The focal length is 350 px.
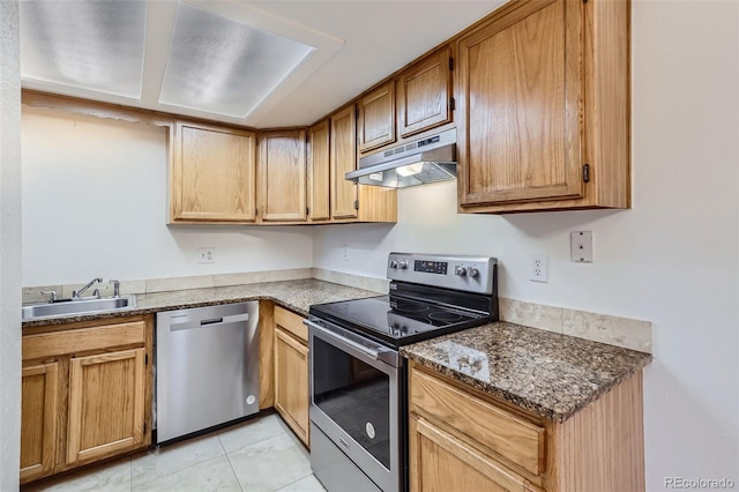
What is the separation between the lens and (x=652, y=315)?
1142 mm

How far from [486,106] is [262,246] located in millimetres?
2213

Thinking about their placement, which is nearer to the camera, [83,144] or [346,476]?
[346,476]

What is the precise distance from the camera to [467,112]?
1394 mm

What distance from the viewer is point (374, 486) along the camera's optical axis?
4.52ft

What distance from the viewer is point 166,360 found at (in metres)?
2.02

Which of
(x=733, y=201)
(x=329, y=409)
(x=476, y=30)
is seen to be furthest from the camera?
(x=329, y=409)

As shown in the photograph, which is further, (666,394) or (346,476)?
(346,476)

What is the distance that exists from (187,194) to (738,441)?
2.86 metres

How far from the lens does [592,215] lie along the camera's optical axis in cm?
127

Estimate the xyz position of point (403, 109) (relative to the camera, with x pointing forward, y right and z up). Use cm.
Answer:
(175, 17, 69)

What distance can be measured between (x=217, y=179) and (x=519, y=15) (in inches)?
83.2

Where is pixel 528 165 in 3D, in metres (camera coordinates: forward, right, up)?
(1.18, 0.54, 0.28)

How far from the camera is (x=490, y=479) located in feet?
3.14

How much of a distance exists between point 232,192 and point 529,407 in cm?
237

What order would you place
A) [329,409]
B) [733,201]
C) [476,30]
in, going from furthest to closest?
[329,409] → [476,30] → [733,201]

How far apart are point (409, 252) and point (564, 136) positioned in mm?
1169

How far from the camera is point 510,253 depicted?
156cm

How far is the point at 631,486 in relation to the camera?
1100 millimetres

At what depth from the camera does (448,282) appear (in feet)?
5.69

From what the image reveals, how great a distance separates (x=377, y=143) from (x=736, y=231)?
4.85 ft

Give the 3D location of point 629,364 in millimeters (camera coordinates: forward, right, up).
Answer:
(1063, 801, -364)
